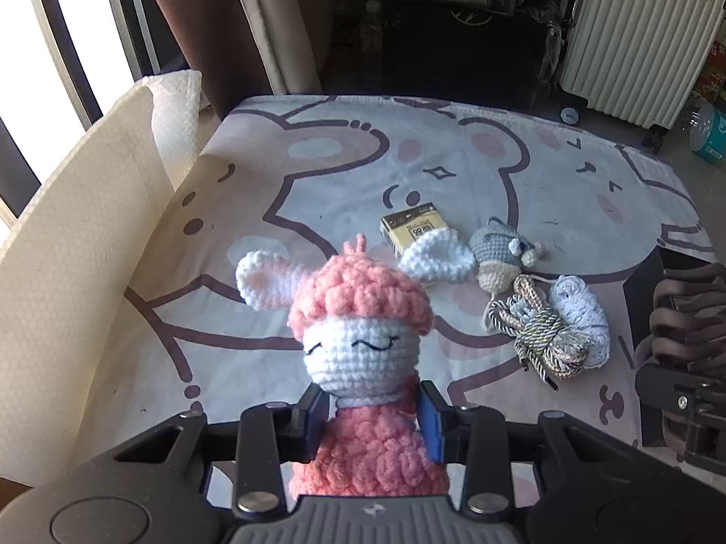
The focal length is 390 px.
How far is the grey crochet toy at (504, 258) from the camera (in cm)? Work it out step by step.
Actual span ≈ 5.2 cm
Edge pixels: (478, 230), (519, 274)
Span in the image = sqrt((519 - 478)^2 + (274 - 230)^2) = 60 px
Depth = focal length * actual span / span in the image = 390 * 5.2 / 60 = 33.8 cm
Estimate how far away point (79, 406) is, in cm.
28.1
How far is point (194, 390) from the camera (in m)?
0.297
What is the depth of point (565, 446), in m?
0.077
